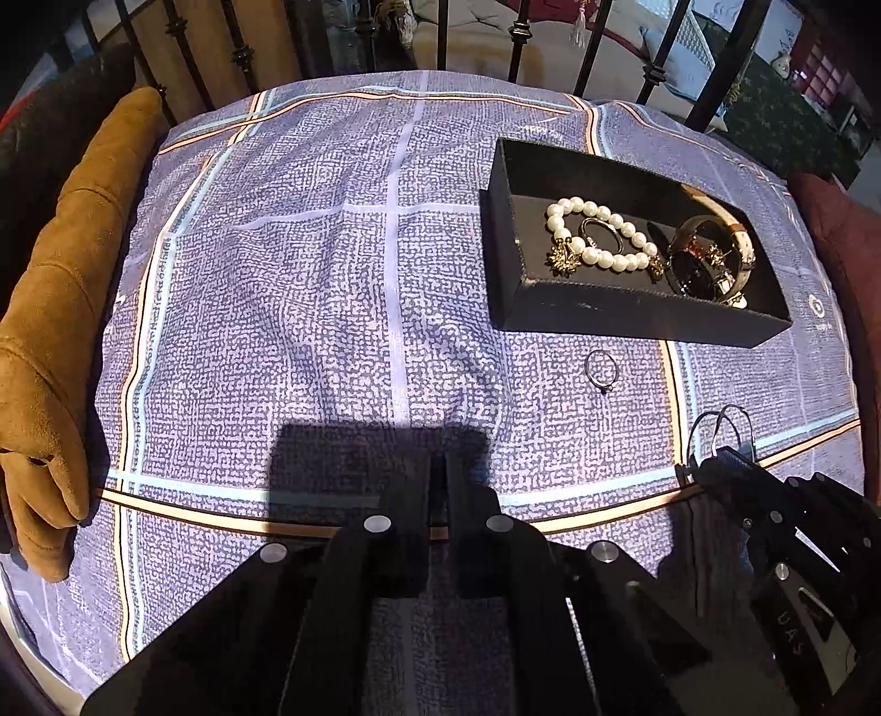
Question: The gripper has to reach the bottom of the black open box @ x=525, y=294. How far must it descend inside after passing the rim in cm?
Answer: about 3.9 centimeters

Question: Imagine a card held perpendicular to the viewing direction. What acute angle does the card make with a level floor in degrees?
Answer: about 20 deg

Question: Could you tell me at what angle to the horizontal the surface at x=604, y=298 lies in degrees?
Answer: about 88 deg

